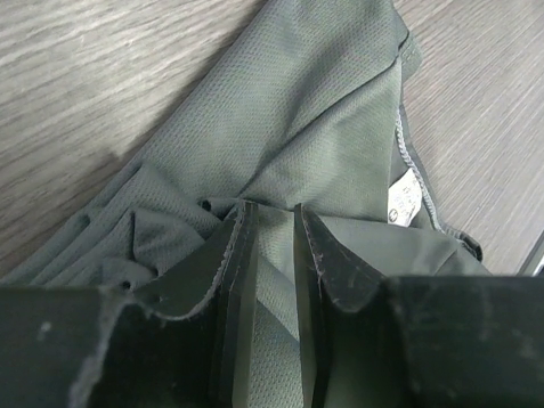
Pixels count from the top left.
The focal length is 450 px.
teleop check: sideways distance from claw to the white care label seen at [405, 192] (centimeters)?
Estimate: 6.6 centimeters to the right.
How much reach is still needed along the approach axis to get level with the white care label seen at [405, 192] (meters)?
Still 0.052 meters.
